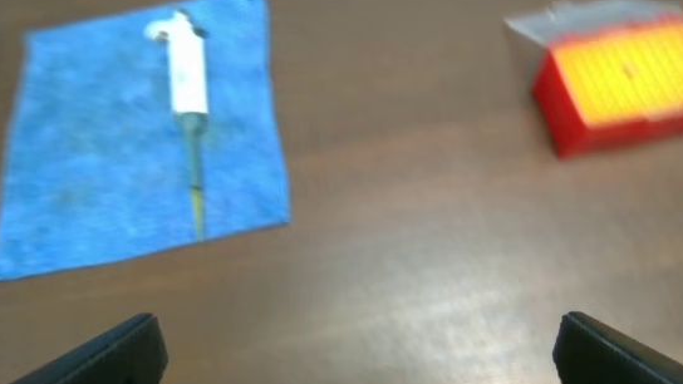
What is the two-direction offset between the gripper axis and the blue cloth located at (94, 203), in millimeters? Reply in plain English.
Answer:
Aligning the claw with the blue cloth located at (94, 203) in the gripper frame takes 268 millimeters left and 118 millimeters down.
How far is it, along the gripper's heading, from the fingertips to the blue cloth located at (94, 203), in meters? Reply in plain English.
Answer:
Along the tool axis, the blue cloth located at (94, 203) sits beyond the tool tip by 0.263 meters.
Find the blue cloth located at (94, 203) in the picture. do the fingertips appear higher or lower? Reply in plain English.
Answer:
In the picture, the fingertips appear lower than the blue cloth located at (94, 203).
